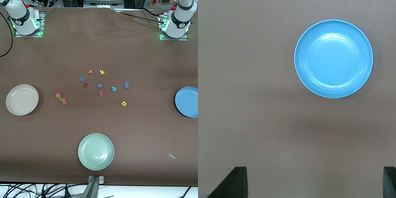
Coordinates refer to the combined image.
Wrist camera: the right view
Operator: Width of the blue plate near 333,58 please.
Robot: 19.8 centimetres
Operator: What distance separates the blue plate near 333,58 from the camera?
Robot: 59.5 centimetres
